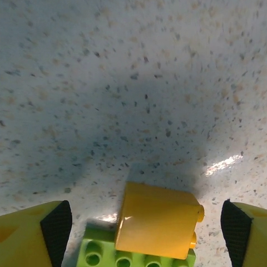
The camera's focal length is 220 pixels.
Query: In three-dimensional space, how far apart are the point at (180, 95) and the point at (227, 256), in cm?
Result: 10.3 centimeters.
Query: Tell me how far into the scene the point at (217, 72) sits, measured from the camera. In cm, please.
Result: 11.1 centimeters.
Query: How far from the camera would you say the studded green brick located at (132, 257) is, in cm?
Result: 11.6 centimeters.
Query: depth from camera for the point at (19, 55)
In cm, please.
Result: 10.7 centimeters.
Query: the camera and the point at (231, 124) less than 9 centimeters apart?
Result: No.
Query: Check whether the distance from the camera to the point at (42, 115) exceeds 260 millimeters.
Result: No.
